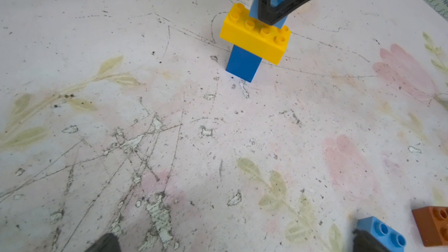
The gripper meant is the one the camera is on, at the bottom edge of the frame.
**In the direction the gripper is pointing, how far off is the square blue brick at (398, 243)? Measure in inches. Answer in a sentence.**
Along the gripper's pointing direction, the square blue brick at (398, 243) lies ahead of the fingertips by 2.6 in.

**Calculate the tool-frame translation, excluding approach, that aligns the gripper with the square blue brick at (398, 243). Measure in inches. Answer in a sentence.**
In gripper coordinates, pointing the fingers straight at the square blue brick at (398, 243) calls for a shift of 5.2 in to the right and 3.6 in down.

